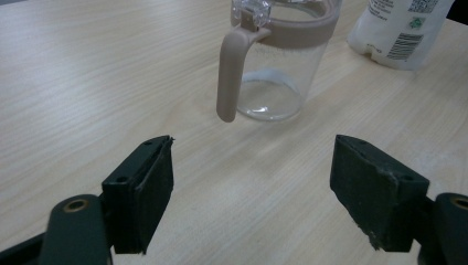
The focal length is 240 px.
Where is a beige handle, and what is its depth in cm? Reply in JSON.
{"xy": [241, 38], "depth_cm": 14.9}
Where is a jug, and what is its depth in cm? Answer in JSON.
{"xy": [274, 46], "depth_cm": 17.3}
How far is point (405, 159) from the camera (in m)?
0.20
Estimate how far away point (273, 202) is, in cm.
17.2
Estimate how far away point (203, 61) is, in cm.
28.2
